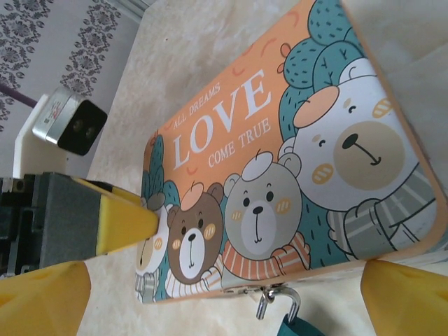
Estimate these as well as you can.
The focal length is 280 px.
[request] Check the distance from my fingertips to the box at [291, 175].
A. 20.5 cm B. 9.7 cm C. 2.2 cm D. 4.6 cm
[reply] D. 4.6 cm
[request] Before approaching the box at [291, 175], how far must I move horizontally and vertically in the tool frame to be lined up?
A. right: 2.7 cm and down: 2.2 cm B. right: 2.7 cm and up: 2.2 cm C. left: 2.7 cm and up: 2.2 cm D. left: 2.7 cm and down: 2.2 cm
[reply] B. right: 2.7 cm and up: 2.2 cm
